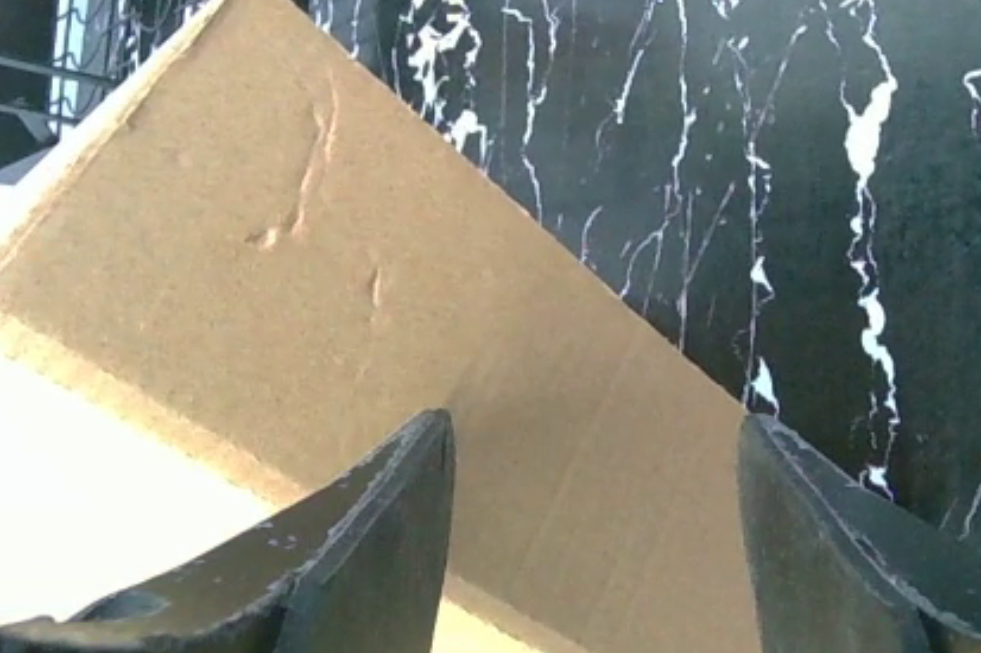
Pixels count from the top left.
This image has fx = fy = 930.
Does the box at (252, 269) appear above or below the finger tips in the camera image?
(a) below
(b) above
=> b
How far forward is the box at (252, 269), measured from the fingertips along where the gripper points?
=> 1.4 centimeters
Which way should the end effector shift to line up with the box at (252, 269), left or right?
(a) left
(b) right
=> a
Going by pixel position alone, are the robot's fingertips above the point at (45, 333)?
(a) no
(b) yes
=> a
